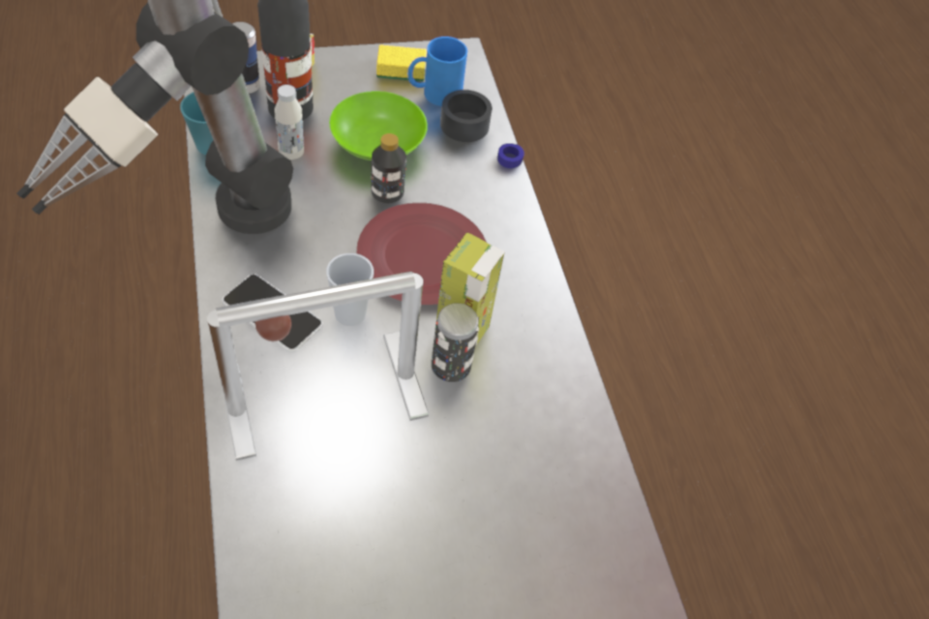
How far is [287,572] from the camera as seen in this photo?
1238mm

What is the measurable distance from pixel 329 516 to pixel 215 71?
628 mm

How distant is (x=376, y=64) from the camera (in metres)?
1.833

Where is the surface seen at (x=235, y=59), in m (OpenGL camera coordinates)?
(-0.305, 0.333, -1.214)

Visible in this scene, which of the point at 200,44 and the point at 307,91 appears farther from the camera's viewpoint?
the point at 307,91

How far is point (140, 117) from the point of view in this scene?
1.195m

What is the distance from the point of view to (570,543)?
1302 mm

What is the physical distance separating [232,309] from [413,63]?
78.7 cm

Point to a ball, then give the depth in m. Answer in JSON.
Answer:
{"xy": [274, 328], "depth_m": 1.204}

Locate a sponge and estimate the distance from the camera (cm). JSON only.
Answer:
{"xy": [399, 63], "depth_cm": 183.9}

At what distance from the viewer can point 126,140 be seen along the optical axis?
1180 mm

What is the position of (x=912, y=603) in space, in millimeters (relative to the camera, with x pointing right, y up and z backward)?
(1101, -722, -2245)

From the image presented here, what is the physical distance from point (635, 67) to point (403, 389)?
2.343 metres

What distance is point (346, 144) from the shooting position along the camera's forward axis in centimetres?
171.7

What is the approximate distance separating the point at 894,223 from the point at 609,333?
3.721 ft

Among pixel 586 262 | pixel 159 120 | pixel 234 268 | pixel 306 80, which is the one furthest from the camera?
pixel 159 120

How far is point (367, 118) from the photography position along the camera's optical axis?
177.2cm

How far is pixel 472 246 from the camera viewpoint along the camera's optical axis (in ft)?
4.453

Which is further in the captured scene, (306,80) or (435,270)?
(306,80)
